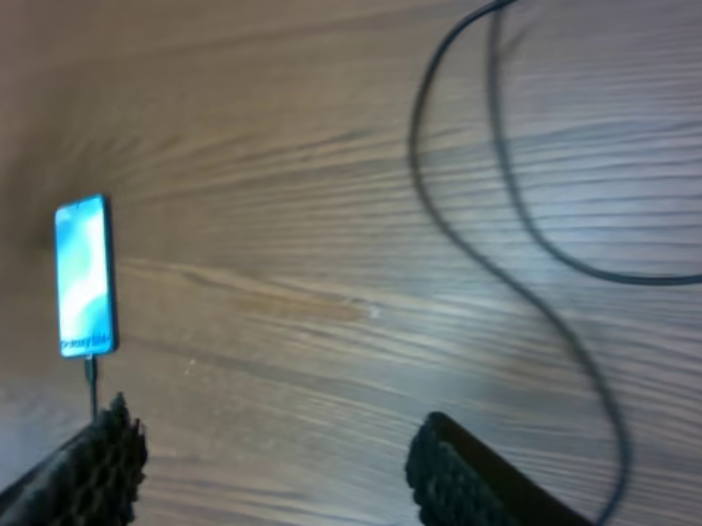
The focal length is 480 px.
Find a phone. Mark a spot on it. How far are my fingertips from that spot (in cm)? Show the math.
Where the fingertips would meet: at (287, 435), depth ≈ 9.5 cm
Phone: at (82, 216), depth ≈ 48.4 cm
Ahead = object depth − fingertip depth = 48.4 − 9.5 = 38.9 cm
Right of the fingertips ≈ -21.0 cm
Down from the fingertips ≈ -8.0 cm
Distance = √(ahead² + right² + down²) = √(38.9² + (-21.0)² + (-8.0)²) = 44.9 cm
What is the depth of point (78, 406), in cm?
47.7
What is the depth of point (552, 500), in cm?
6.1
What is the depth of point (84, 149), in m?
0.505
